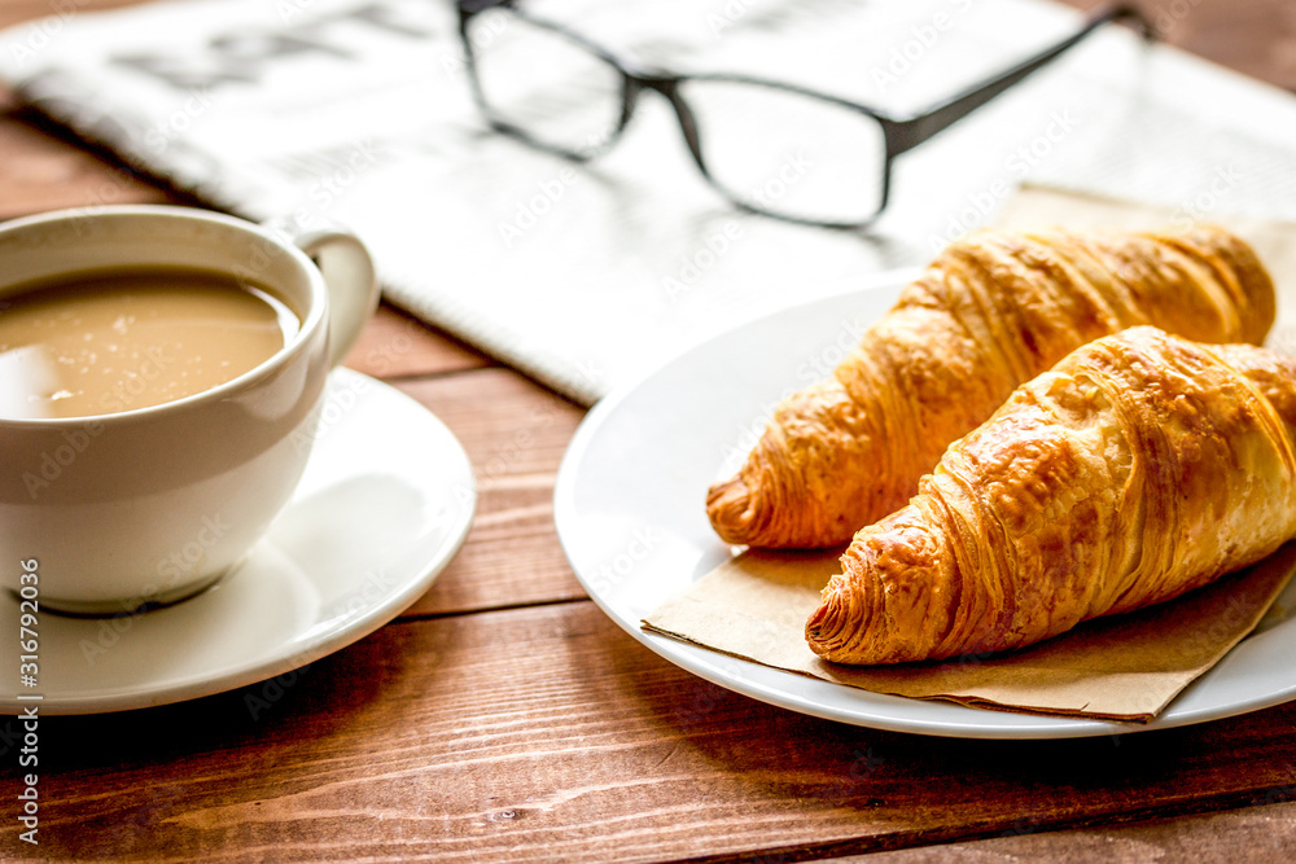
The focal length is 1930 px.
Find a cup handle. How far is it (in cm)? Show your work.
Location: (344, 285)
Edge pixels: (332, 229), (353, 346)
Size in the image = √((353 − 332)² + (346 − 229)²) = 119 px
Physical size ≈ 2.7 cm
Distance = focal length × physical size / size in the image = 1930 × 2.7 / 119 = 43.8 cm
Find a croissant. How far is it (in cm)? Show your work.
Location: (971, 367)
Edge pixels: (706, 511), (1224, 231)
Size in the image = √((1224 − 706)² + (511 − 231)²) = 589 px
Physical size ≈ 12.6 cm
Distance = focal length × physical size / size in the image = 1930 × 12.6 / 589 = 41.3 cm
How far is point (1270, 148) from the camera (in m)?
0.58
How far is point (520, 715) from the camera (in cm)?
38.0
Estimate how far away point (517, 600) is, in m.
0.41
